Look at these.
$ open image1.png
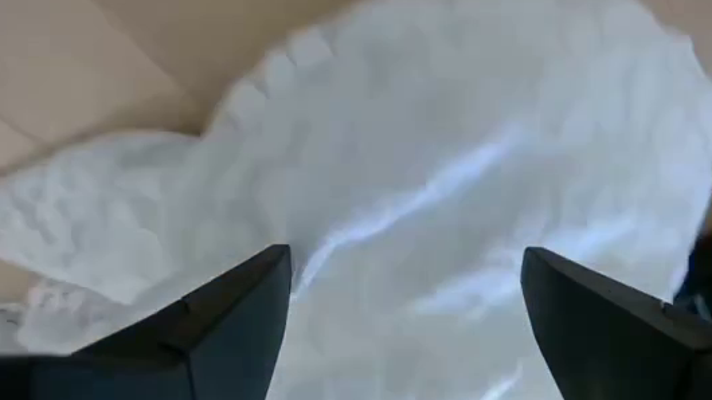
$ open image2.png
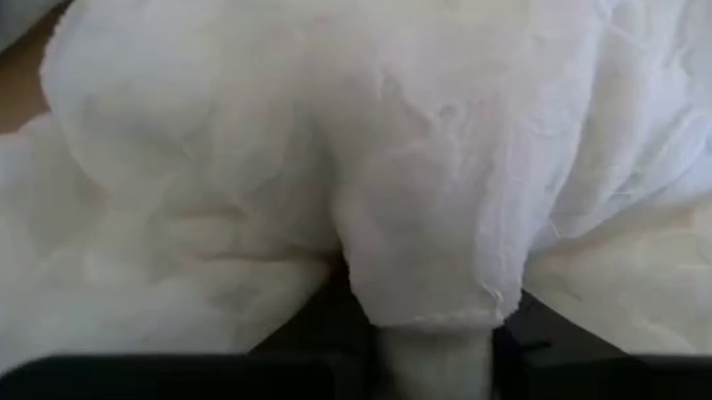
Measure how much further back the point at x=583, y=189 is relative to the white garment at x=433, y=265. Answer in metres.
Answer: It's 0.031 metres deeper.
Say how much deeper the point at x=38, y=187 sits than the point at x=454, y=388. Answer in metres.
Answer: The point at x=38, y=187 sits 0.027 metres further back.
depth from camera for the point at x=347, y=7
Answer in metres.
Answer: Depth: 0.086 metres.
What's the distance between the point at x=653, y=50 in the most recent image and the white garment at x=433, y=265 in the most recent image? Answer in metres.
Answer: Best guess: 0.087 metres.
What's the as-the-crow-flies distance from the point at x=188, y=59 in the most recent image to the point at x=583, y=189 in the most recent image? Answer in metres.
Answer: Best guess: 0.097 metres.
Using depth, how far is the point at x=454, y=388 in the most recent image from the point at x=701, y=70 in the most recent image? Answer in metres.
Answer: About 0.112 metres apart.
